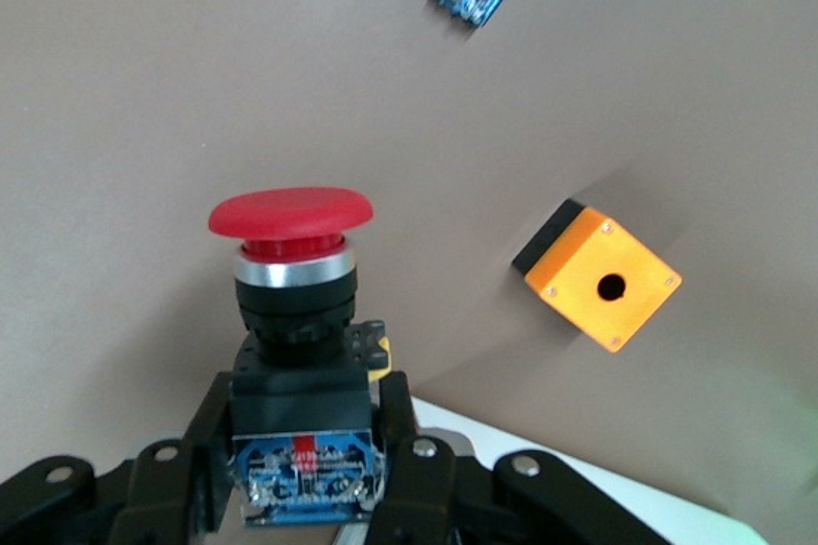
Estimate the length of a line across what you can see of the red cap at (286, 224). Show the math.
True size ≈ 3.8 cm
Edge pixels: (214, 231), (369, 218)
Size in pixels = √((369 − 214)² + (231 − 218)²) = 156 px
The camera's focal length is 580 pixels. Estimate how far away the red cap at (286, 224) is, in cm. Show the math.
Distance = focal length × true size / size in pixels = 580 × 3.8 / 156 = 14.1 cm
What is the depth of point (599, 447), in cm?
50.6
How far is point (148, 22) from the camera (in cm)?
40.6
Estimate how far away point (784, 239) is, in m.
0.470
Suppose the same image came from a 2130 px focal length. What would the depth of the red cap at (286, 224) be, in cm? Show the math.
Distance = focal length × true size / size in pixels = 2130 × 3.8 / 156 = 51.9 cm
